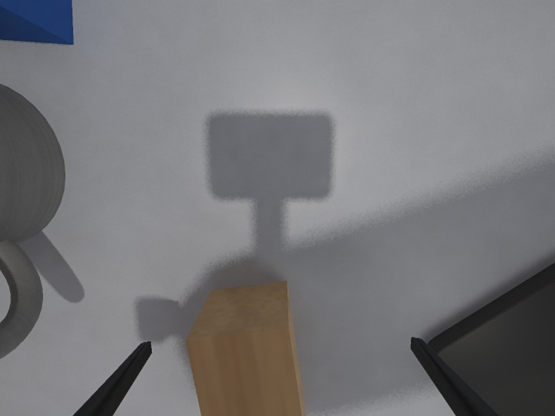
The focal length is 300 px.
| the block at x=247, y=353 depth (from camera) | 4.2 inches |
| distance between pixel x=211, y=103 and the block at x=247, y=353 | 3.9 inches |
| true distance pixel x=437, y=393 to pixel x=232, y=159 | 6.0 inches |
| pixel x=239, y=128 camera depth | 5.2 inches |
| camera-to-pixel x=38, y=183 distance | 4.8 inches |
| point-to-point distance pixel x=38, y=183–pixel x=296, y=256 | 4.4 inches |
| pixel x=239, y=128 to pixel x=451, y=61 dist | 3.6 inches |
